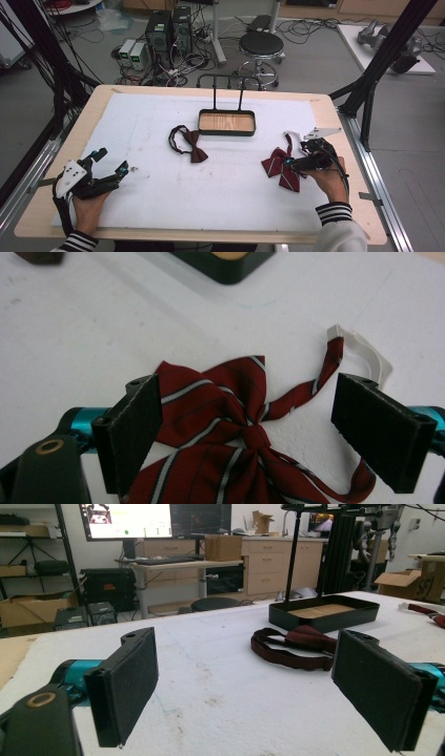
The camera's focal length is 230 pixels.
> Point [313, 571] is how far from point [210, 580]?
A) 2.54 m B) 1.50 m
B)
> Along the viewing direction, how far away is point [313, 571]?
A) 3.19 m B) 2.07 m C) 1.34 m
A)
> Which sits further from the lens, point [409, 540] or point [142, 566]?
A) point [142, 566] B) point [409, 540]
B)
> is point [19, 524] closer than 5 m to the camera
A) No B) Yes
B)
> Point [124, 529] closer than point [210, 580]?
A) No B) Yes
B)
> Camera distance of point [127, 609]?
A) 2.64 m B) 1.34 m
A)
